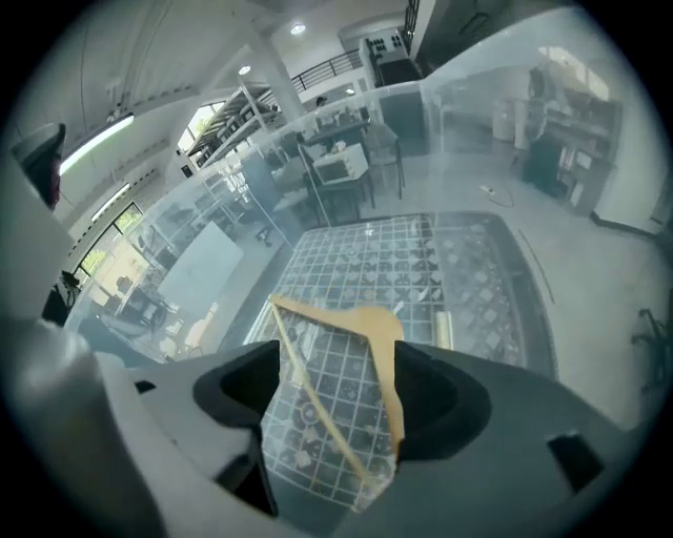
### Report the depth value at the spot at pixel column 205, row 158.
197.1 centimetres.

